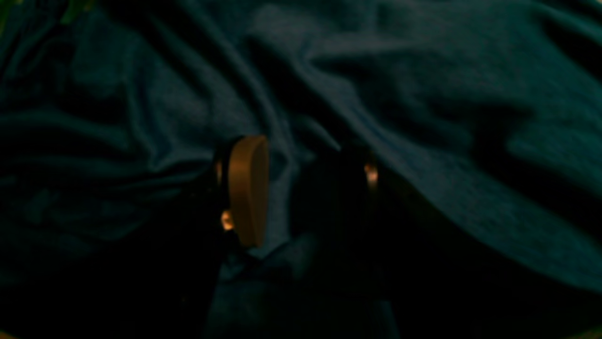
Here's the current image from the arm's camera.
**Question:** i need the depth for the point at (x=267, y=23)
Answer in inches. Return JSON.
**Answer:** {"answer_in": 5.5}

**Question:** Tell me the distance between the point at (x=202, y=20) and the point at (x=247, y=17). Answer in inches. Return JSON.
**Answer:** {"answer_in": 1.1}

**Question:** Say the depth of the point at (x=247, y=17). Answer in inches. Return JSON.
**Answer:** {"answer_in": 5.7}

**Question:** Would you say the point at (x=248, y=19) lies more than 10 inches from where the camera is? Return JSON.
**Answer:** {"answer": false}

